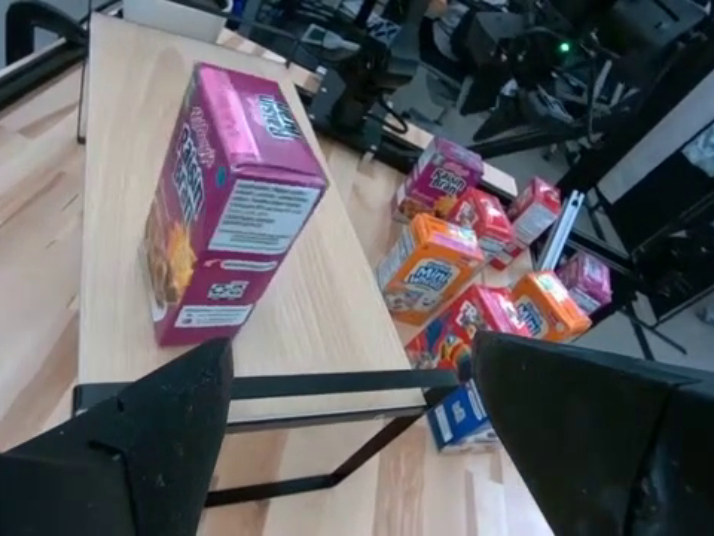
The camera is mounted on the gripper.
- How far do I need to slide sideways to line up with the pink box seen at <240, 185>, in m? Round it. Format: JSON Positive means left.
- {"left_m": 0.03}
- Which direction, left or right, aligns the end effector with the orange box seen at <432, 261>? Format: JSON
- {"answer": "right"}
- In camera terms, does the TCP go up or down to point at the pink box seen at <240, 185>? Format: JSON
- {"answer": "up"}
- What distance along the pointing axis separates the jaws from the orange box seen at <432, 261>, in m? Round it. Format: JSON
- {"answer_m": 0.36}
